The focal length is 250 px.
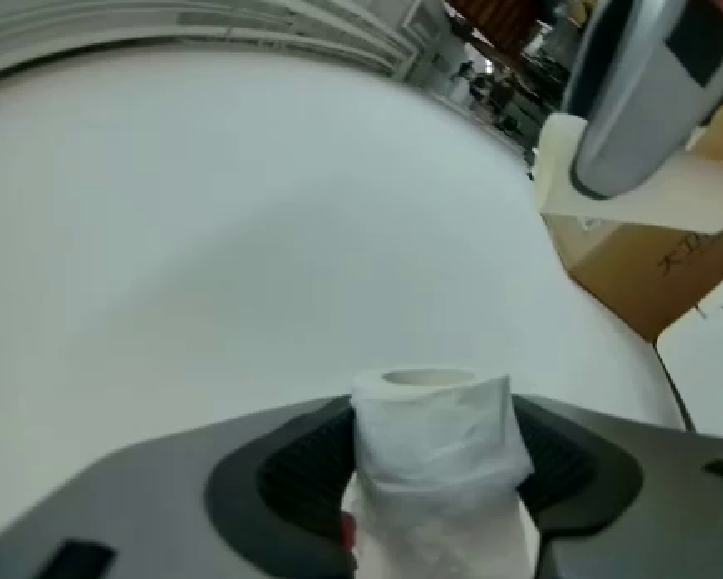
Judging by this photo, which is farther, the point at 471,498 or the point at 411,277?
the point at 411,277

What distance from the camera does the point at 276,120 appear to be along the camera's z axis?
1.629 feet

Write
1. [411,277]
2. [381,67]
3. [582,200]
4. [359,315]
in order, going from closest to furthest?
[582,200] < [359,315] < [411,277] < [381,67]

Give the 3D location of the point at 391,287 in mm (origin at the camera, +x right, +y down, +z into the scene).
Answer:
(36, -3, 302)

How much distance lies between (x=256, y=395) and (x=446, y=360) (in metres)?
0.184

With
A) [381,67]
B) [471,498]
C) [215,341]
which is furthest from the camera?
[381,67]

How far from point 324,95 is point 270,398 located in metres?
0.950

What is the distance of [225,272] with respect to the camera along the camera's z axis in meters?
0.239

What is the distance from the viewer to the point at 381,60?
210.2cm

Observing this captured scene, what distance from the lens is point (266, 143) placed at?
1.366 feet

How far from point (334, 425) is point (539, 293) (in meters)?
0.502

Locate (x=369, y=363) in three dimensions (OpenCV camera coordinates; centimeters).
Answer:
(0.6, 6.8, 23.0)

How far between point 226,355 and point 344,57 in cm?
253.1

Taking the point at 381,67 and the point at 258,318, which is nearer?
the point at 258,318

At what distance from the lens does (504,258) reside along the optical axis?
1.515ft

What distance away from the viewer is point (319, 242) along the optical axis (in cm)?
30.9

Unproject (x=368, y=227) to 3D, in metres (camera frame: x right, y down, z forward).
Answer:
(0.008, -0.091, 0.363)

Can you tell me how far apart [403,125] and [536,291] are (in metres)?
0.816

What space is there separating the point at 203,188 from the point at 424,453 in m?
0.362

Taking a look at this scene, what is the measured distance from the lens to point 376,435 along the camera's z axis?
0.243 ft

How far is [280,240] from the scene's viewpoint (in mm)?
288

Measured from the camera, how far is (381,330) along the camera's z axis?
25.8 centimetres

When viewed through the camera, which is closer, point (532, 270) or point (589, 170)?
point (589, 170)
